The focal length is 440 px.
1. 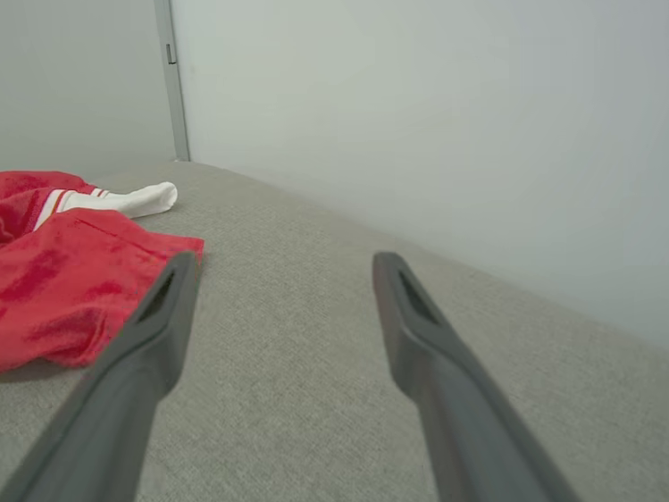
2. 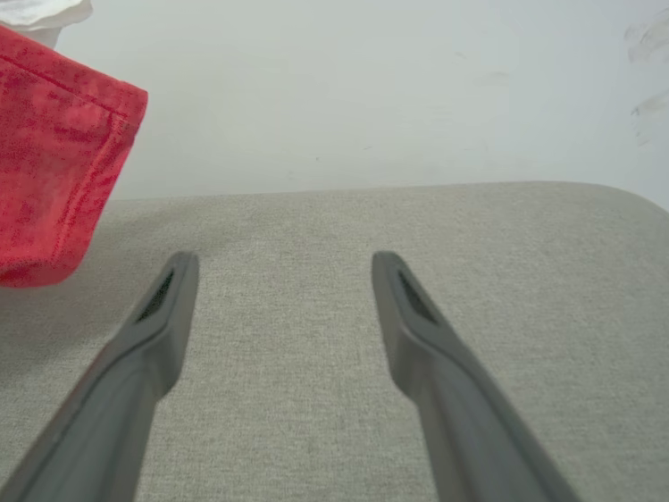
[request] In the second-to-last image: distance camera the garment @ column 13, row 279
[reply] approx. 28.8 cm
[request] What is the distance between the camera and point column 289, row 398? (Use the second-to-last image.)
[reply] approx. 27.2 cm
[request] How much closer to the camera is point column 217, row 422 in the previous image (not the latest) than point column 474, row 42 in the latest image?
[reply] 29.5 cm
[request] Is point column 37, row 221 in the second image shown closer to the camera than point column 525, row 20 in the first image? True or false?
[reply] true
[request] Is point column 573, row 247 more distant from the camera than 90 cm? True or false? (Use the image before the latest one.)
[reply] false
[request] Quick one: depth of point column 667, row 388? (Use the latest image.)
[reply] approx. 26.6 cm
